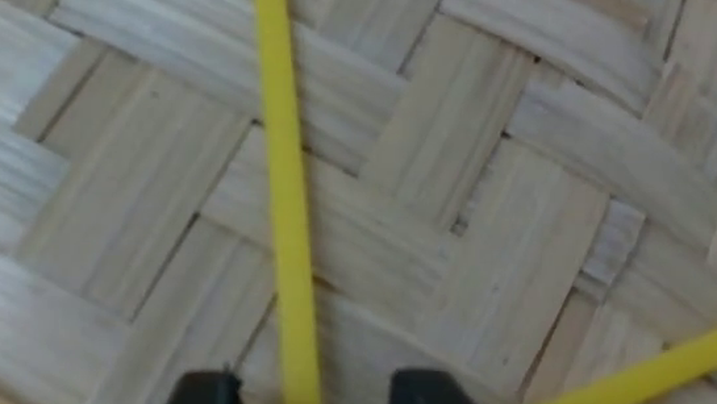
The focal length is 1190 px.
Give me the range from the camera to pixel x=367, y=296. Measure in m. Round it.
Pixel x=367, y=296 appears at a camera distance of 0.12 m.
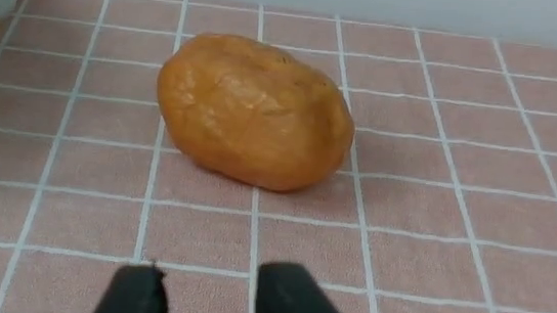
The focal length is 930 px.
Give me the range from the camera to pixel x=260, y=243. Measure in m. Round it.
Pixel x=260, y=243 appears at a camera distance of 0.37 m.
